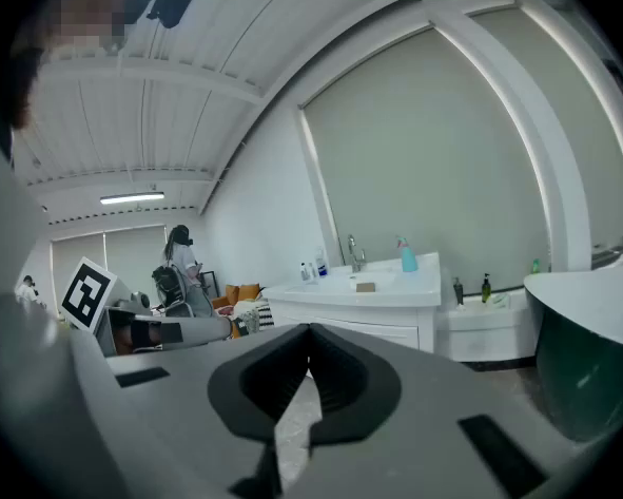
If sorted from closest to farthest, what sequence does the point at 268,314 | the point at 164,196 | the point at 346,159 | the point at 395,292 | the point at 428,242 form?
1. the point at 395,292
2. the point at 428,242
3. the point at 346,159
4. the point at 268,314
5. the point at 164,196

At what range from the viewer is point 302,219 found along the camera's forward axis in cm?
140.6

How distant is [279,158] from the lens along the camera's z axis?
1.50 metres

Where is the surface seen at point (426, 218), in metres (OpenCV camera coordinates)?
(0.767, -0.200, 0.924)

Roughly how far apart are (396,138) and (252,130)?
186.8cm

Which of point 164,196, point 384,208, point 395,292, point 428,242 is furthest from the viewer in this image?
point 164,196

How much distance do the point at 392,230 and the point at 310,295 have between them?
775 mm

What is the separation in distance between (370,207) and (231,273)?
2.67 meters

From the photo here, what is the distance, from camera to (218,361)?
5.1 cm

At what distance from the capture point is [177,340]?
13.3cm

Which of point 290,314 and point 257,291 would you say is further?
point 257,291

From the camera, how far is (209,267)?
3.74 m

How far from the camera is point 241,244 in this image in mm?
2297

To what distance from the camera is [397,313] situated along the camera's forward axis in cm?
51.5

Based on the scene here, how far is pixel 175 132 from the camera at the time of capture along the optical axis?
4.666ft

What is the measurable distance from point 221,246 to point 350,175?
9.264 ft

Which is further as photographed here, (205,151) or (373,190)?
(205,151)

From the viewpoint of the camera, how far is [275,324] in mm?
1079

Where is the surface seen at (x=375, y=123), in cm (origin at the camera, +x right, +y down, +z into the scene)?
(50.6, -97.4, 100.0)

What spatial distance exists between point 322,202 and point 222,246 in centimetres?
246.0

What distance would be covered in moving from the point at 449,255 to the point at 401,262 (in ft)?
1.19

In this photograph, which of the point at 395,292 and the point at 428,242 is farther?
the point at 428,242

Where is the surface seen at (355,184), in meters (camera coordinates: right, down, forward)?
(0.361, -0.529, 1.213)
